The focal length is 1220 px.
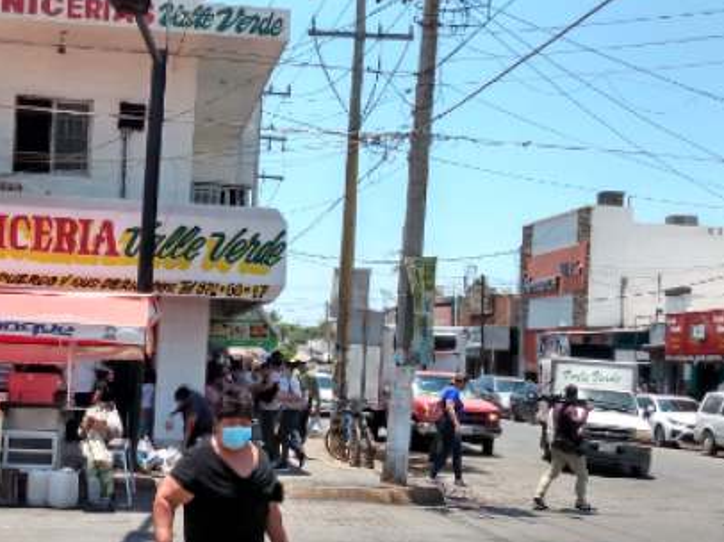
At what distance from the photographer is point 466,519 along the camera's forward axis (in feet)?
50.3

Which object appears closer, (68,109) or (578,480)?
(578,480)

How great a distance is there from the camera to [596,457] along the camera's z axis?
2379cm

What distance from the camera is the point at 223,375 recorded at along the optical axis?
2290 cm

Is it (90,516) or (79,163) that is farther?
(79,163)

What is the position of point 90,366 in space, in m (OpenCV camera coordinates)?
(-5.09, 1.78, 22.47)

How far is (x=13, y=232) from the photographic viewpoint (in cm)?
1948

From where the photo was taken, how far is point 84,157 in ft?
71.8

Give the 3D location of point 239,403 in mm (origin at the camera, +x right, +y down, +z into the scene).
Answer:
(-616, 672, 6132)

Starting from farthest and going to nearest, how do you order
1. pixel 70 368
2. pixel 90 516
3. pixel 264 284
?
1. pixel 264 284
2. pixel 70 368
3. pixel 90 516

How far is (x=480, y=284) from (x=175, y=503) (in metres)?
65.5

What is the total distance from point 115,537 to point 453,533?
3.91 m

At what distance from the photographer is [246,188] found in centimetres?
2273

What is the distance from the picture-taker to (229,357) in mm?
30616

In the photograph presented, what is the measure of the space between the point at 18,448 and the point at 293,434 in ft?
20.0

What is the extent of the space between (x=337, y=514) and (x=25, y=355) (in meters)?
5.54

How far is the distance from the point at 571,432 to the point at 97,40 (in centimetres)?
1068

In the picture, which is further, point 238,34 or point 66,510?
point 238,34

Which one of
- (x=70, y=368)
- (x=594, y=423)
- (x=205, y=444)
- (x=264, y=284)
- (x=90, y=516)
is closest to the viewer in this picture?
(x=205, y=444)

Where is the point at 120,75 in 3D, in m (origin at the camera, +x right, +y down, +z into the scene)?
(-4.38, -3.55, 21.99)

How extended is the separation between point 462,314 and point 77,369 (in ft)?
189

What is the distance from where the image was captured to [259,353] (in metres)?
34.7

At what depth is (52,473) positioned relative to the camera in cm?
1409
